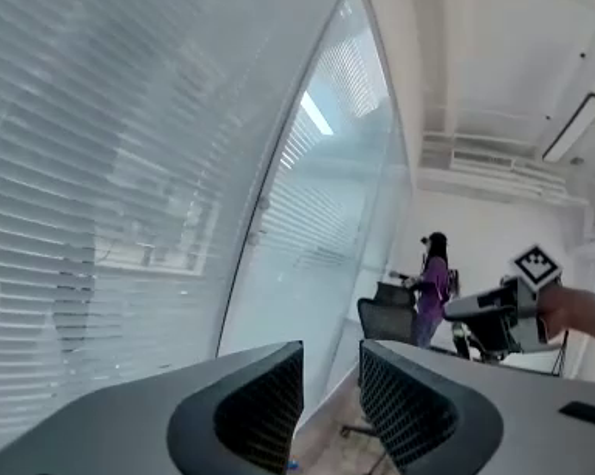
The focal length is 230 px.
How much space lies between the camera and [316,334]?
112.6 centimetres

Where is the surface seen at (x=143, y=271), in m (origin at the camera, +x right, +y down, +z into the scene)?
(-0.270, 0.060, 0.380)

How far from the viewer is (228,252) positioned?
21.23 inches

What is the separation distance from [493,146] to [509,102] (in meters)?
0.873

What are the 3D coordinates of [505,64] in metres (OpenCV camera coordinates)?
(1.895, -1.646, 1.359)

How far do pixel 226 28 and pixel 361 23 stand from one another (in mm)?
764

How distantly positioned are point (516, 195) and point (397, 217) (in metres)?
2.065

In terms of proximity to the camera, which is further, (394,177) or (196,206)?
(394,177)

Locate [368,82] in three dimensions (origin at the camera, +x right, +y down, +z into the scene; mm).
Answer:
(322, -750, 967)

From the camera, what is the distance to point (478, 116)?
7.063ft

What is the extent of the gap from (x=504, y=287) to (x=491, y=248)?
11.709ft

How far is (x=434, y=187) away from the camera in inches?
129.34

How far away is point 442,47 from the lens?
1579mm

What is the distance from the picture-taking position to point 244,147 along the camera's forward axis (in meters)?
0.507

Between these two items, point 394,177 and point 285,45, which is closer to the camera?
point 285,45

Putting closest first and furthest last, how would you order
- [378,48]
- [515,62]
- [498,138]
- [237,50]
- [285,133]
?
[237,50]
[285,133]
[378,48]
[515,62]
[498,138]

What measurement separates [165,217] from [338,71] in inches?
29.77

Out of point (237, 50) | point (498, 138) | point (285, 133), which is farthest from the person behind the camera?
point (498, 138)

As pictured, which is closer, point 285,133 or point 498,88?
point 285,133

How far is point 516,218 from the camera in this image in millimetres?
2683

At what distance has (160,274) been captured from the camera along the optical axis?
1.344 feet

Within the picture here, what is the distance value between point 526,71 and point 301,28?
2.471 m

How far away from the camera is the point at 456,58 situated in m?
1.592
